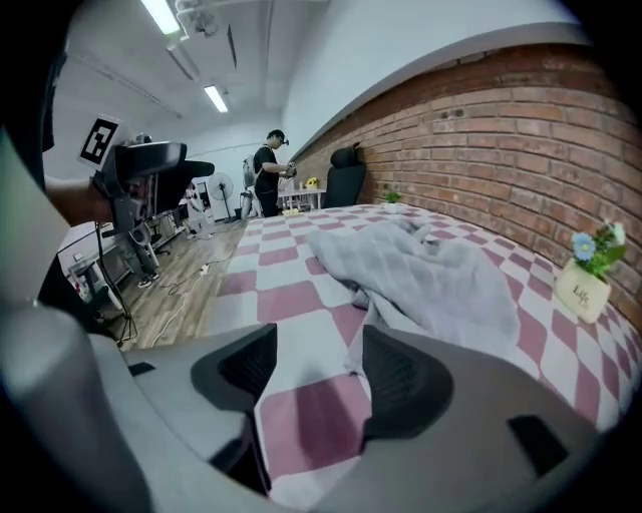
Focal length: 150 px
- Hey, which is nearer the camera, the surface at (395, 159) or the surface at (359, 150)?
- The surface at (395, 159)
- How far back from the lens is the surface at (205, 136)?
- 113.9 inches
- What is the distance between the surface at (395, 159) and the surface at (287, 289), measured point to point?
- 36.7 inches
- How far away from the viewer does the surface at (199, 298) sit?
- 48.2 inches
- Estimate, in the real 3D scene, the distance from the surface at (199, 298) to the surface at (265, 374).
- 67.2 inches
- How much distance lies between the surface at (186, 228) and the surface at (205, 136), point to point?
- 103.7 inches
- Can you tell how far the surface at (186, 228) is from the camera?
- 111.3 inches
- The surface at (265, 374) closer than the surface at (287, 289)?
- Yes
